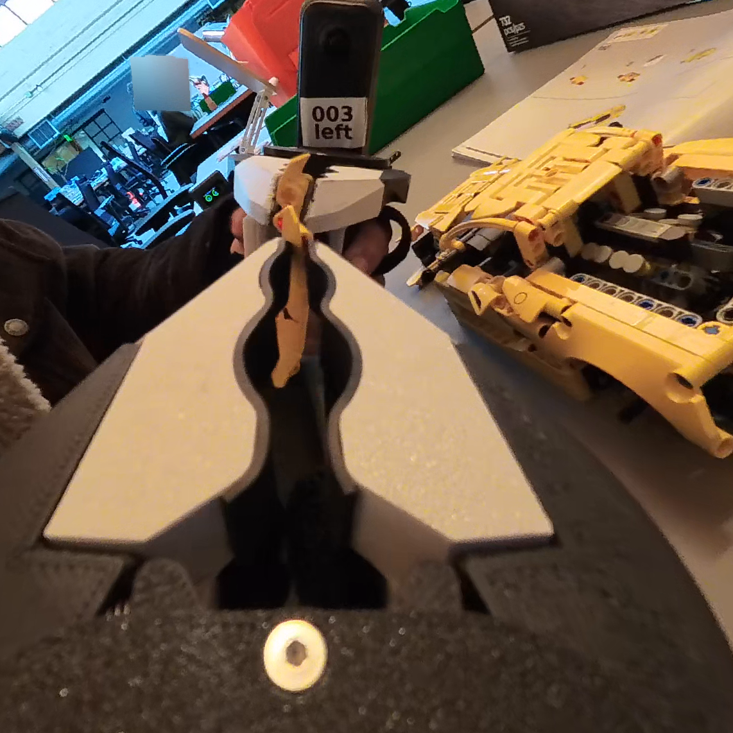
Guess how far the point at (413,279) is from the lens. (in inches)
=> 14.4 in.
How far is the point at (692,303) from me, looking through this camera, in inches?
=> Around 8.3 in.
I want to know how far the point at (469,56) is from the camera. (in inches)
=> Approximately 24.5 in.
